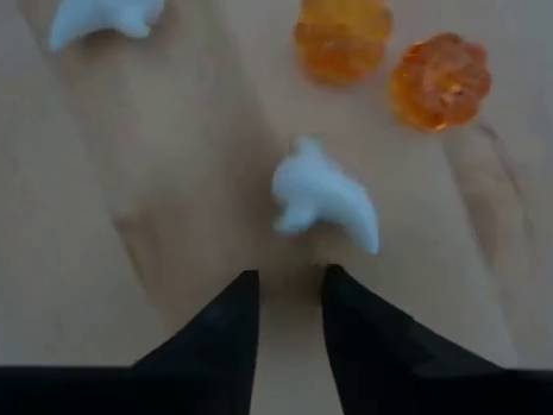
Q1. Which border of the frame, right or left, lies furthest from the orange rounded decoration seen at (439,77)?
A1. Left.

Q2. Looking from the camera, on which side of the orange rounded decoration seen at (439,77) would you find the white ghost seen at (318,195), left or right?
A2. Left.

